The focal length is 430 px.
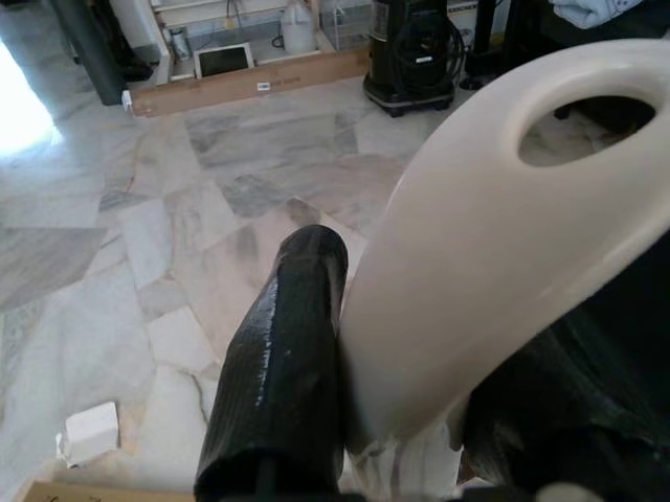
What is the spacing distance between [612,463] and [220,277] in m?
0.999

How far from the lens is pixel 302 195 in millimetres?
1207

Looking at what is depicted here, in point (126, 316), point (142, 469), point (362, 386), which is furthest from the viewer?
point (126, 316)

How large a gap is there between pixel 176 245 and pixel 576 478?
113.2cm

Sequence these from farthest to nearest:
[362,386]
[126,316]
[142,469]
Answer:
1. [126,316]
2. [142,469]
3. [362,386]

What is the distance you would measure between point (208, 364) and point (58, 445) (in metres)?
0.289

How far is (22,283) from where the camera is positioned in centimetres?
106.2

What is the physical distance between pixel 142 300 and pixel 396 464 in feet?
3.377

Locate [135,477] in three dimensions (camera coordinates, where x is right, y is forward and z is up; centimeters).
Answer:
(-34.0, 72.8, -40.1)

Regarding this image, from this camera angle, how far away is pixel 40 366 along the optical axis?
893mm

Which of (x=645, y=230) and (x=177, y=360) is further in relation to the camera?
(x=177, y=360)

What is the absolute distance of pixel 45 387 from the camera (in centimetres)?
85.8

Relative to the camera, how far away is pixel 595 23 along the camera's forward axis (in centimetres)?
81.5

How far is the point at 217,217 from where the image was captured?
1173 mm

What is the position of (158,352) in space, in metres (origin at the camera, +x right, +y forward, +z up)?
(-0.366, 0.890, -0.227)

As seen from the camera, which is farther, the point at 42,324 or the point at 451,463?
the point at 42,324

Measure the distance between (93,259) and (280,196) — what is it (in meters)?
0.518

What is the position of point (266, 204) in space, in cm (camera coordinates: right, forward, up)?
(-18.6, 119.3, 11.6)

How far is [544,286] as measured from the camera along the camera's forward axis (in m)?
0.076

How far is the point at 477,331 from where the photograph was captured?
83 mm

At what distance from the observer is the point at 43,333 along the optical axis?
0.951 m

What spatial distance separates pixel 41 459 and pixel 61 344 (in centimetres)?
24.6

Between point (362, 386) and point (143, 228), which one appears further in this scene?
point (143, 228)
